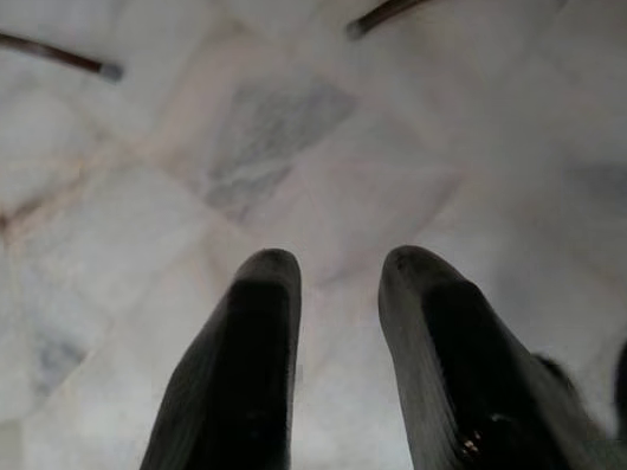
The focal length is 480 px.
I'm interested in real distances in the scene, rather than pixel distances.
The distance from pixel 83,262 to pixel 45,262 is 6.7 centimetres.
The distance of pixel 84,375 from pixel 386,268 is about 75.2 centimetres.
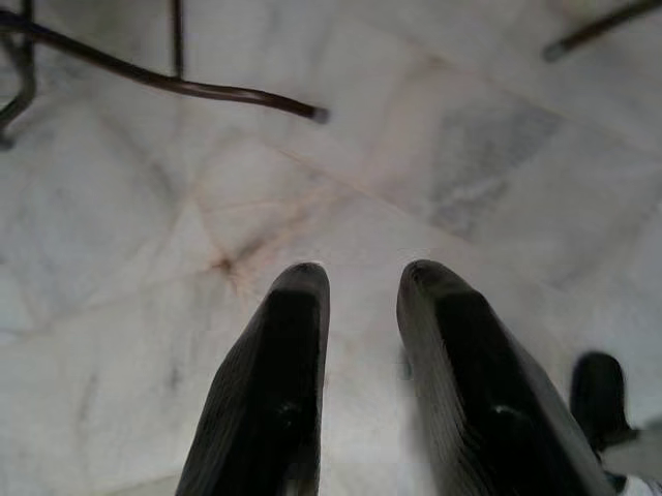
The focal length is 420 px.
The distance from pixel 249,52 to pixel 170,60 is 16.0 centimetres.
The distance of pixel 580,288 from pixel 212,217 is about 59.7 centimetres.
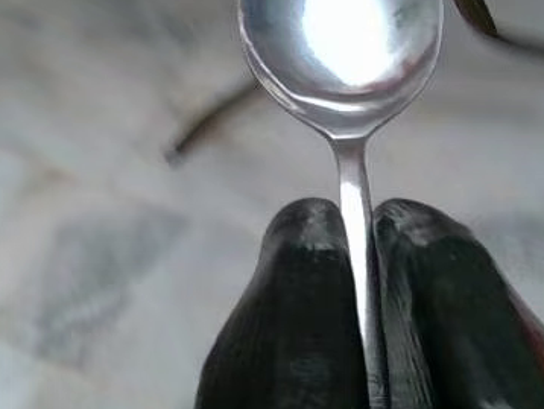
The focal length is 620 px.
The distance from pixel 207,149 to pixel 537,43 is 48.7 centimetres.
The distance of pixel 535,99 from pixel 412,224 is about 89.2 centimetres.
